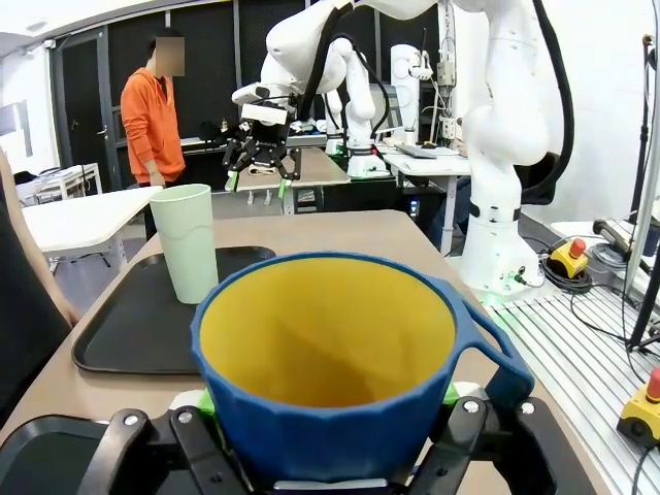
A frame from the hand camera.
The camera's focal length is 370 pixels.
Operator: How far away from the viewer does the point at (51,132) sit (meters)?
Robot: about 3.914 m
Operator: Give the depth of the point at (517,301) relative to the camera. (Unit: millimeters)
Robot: about 740 mm
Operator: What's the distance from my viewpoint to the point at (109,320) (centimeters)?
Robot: about 47.1 cm
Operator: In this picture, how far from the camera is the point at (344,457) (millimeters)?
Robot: about 76 mm
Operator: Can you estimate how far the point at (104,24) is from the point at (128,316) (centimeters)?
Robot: about 527.1 cm
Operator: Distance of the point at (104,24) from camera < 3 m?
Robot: no
